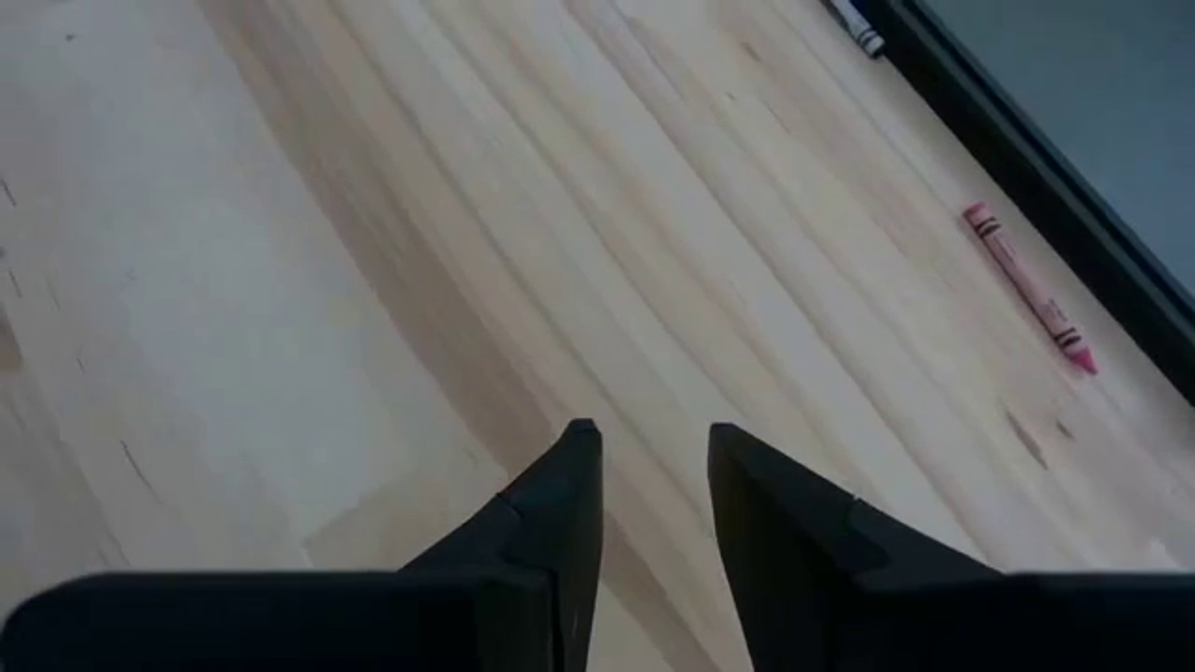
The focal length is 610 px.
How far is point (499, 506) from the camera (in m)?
0.07
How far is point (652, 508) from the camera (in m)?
0.22
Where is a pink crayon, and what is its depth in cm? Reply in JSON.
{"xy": [984, 224], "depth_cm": 28.1}
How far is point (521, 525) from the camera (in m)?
0.07
